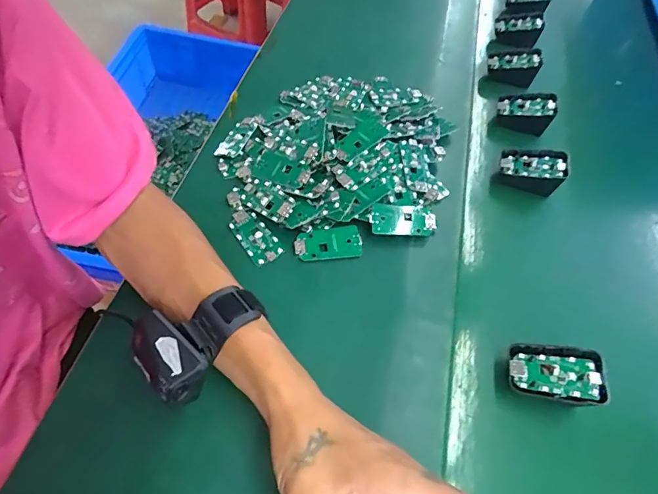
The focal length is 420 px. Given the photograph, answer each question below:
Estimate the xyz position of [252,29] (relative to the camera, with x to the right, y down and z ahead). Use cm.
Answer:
(-27.5, -77.9, 149.6)

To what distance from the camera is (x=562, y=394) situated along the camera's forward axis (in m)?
0.329

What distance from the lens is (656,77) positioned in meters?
0.692

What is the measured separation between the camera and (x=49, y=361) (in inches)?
15.96

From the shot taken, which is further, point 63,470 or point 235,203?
point 235,203

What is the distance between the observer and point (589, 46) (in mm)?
775

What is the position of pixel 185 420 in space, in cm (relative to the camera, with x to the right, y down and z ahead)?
(-10.9, 13.1, 31.9)

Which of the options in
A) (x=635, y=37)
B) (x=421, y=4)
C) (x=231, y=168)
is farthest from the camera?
(x=421, y=4)

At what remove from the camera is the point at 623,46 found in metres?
0.752

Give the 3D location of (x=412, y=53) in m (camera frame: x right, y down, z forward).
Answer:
(0.208, -0.480, 1.035)

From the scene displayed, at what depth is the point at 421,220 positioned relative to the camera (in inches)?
16.25

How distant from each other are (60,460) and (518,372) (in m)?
0.349

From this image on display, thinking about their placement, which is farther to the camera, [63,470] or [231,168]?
[231,168]

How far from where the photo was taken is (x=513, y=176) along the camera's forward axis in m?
0.464

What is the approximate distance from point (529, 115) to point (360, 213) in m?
0.268

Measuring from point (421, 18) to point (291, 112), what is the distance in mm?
644

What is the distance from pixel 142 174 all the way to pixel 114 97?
6.1 cm

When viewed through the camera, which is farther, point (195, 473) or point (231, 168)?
point (231, 168)

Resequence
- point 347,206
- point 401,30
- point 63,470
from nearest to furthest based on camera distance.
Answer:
point 63,470, point 347,206, point 401,30

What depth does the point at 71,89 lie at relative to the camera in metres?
0.277

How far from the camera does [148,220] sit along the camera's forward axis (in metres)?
0.331

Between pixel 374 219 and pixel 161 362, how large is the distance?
0.750 feet

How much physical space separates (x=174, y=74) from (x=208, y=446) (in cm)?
102.4
